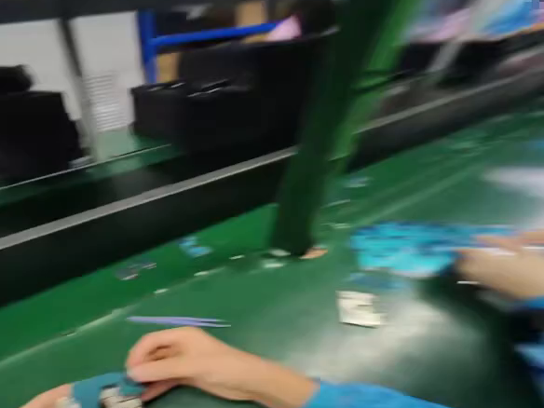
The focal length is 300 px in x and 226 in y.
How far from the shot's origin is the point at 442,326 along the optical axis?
448mm

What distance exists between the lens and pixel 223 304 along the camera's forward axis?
0.401 m

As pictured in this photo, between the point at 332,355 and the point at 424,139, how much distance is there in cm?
174.2

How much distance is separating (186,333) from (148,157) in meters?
0.961

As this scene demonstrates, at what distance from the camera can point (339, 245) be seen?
22.90 inches

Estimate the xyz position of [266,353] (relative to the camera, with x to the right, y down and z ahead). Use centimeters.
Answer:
(0.3, 23.1, 34.7)

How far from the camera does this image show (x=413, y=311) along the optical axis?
46.1 cm

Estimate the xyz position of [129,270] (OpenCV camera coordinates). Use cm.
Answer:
(-21.1, 13.0, 42.3)

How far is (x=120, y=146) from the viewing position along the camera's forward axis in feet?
3.683

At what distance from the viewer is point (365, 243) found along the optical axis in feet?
1.973

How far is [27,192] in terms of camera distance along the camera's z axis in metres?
0.703

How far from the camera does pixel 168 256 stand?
0.476 metres

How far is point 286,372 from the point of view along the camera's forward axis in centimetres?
27.1

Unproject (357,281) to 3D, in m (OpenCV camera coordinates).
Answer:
(0.116, 0.149, 0.496)
